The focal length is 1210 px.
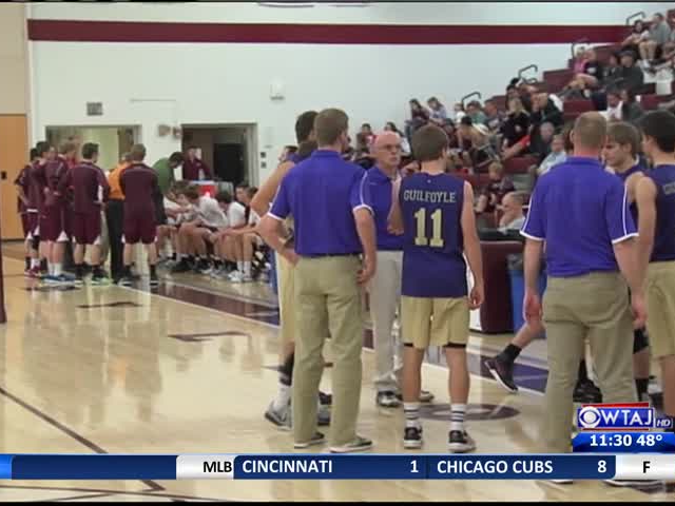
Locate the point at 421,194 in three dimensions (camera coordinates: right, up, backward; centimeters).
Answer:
(42, 30, -613)

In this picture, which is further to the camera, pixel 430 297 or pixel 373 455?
pixel 430 297

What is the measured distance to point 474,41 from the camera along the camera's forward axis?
25.1 meters

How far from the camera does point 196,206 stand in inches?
660

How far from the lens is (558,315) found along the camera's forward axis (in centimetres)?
543

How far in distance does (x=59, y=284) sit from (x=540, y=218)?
10524mm

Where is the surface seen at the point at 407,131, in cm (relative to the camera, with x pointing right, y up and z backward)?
(132, 229, -2281)

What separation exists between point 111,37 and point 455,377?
1869cm

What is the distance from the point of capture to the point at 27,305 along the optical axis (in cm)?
1313

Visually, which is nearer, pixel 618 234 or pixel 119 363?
pixel 618 234

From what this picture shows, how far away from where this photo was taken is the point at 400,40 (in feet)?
81.2

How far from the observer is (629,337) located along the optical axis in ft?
17.7

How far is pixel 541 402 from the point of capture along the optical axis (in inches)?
289

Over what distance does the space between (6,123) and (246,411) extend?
17456 millimetres

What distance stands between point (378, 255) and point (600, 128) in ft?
6.47

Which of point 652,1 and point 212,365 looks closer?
point 212,365

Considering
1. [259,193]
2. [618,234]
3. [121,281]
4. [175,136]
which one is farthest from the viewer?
[175,136]

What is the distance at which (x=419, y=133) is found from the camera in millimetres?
6214

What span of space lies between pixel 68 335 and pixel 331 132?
540cm

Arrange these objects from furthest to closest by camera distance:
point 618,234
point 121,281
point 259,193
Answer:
point 121,281, point 259,193, point 618,234

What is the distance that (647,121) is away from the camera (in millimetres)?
5790

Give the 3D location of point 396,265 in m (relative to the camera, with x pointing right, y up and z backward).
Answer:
(0.34, -0.07, -7.10)

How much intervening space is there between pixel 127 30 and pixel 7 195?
4027 mm
